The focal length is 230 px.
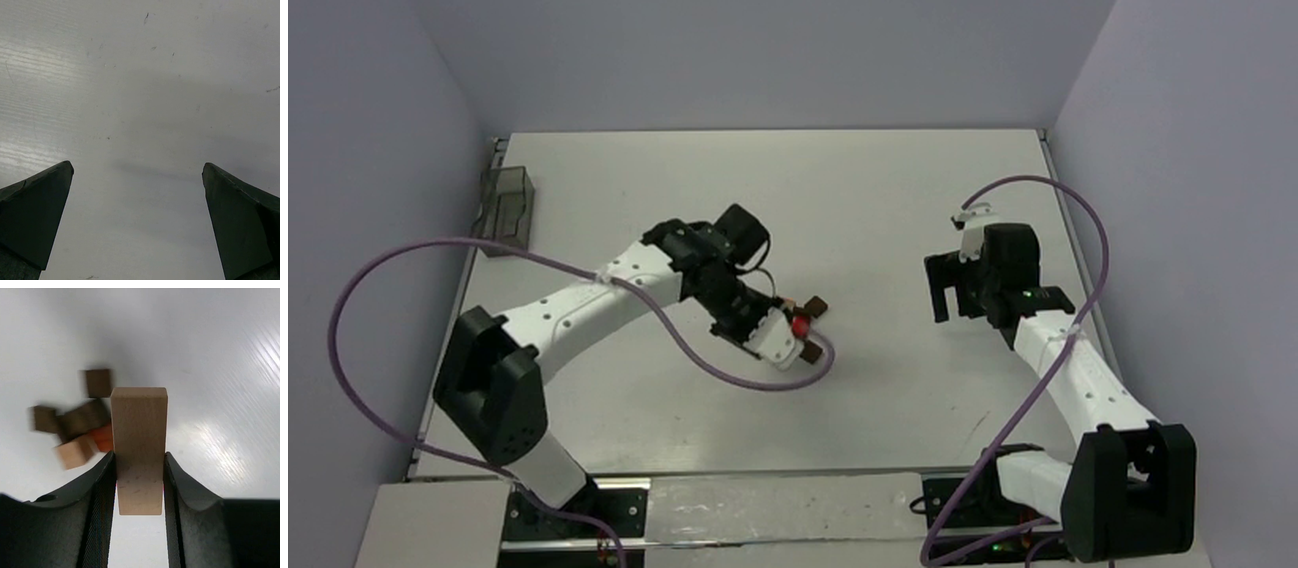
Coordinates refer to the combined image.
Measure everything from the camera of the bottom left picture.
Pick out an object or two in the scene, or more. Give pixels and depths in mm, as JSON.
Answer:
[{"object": "tan cube", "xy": [73, 452], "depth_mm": 248}, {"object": "long light tan block", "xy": [139, 434], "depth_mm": 131}]

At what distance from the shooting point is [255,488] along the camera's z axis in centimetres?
25.8

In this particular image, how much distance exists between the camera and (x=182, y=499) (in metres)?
0.07

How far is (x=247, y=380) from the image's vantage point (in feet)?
0.74

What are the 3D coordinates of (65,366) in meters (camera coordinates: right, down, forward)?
(-0.086, -0.071, 0.266)

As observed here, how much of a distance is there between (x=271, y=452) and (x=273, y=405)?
0.05 m

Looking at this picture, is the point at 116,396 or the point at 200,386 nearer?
the point at 116,396

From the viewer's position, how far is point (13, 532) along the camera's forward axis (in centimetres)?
4.3

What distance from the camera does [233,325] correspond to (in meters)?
0.21

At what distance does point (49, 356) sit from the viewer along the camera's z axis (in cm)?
26.7

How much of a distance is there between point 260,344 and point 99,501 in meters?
0.21

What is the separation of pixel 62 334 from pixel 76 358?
3.0 cm

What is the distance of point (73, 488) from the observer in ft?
0.29

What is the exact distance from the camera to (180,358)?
0.23 meters

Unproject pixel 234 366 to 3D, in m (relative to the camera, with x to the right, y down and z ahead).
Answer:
(0.095, -0.062, 0.225)

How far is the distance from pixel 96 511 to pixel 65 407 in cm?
21.3
